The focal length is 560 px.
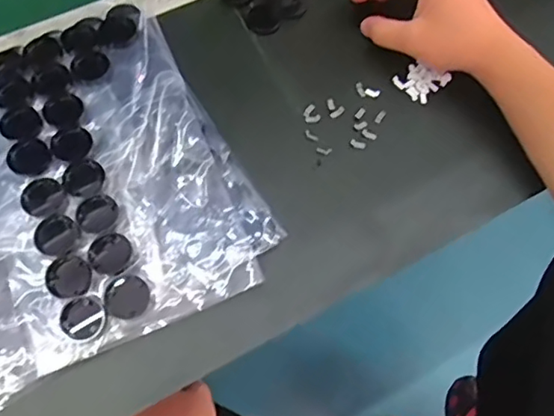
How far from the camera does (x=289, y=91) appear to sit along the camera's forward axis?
1.583 ft

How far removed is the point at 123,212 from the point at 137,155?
0.157ft

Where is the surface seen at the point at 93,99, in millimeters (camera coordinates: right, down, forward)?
(-146, -86, 456)

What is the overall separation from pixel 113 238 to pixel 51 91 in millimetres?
135

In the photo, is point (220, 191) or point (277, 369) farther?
point (277, 369)

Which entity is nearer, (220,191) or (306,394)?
(220,191)

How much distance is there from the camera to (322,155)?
46.1 centimetres

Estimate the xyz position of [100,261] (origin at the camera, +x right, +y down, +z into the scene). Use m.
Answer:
(-0.124, 0.038, 0.403)

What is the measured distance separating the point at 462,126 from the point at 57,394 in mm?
363

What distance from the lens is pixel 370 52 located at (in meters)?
0.48

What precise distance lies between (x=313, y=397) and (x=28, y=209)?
30.83 inches

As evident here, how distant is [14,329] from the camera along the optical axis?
0.39 meters

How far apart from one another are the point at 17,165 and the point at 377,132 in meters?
0.28

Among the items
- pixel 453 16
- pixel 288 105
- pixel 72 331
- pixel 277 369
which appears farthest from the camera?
pixel 277 369

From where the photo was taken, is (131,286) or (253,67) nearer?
(131,286)

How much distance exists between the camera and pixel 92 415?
15.05 inches

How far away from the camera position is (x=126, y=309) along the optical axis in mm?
397

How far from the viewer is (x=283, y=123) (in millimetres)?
472

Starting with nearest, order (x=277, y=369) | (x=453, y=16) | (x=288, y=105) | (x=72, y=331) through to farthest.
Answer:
(x=72, y=331) → (x=453, y=16) → (x=288, y=105) → (x=277, y=369)

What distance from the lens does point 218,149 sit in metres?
0.45

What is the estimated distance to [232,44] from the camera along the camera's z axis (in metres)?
0.50

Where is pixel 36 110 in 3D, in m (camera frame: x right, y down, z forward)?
(-0.185, -0.075, 0.444)

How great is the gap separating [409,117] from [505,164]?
0.09 m
